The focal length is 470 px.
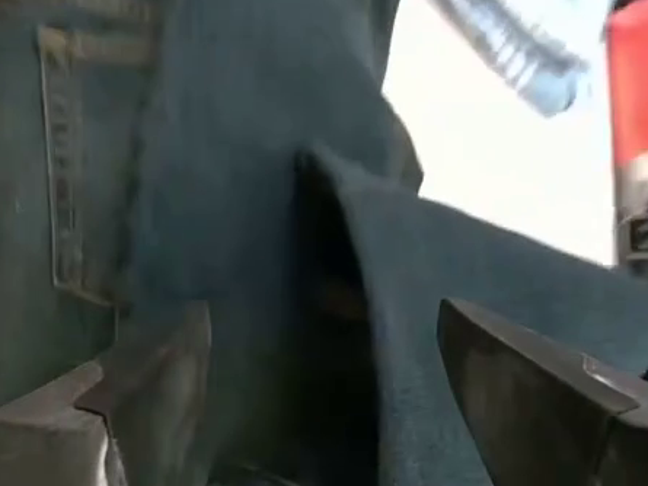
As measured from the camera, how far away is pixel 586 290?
186mm

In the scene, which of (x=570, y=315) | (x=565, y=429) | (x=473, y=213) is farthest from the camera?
(x=473, y=213)

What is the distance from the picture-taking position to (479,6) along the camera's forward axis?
42.3cm

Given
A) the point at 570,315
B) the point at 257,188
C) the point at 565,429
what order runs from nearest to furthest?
the point at 565,429 < the point at 570,315 < the point at 257,188

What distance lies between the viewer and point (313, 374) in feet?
0.84

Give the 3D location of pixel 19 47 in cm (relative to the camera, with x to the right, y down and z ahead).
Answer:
(-14.2, -9.1, 20.5)

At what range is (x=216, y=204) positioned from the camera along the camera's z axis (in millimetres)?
244

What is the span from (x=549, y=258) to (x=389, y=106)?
0.17 m

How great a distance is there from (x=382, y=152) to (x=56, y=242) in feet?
0.66

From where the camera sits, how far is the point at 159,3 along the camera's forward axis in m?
0.25

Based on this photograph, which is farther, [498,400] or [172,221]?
[172,221]

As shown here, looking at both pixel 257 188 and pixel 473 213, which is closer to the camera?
pixel 257 188

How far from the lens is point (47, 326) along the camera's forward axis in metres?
0.20

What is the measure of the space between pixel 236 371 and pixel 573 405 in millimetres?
195

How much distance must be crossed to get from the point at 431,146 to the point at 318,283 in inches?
7.72

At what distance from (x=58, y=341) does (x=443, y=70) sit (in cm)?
36.8

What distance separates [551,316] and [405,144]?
17.9 centimetres

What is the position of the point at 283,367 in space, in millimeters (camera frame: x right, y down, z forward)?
(-22, 66, 250)

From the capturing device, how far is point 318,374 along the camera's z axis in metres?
0.26

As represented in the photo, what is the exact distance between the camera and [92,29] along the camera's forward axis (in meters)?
0.23

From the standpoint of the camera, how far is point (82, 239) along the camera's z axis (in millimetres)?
206

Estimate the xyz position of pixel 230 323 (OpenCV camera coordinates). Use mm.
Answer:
(-48, 42, 240)

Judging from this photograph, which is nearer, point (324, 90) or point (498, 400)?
point (498, 400)
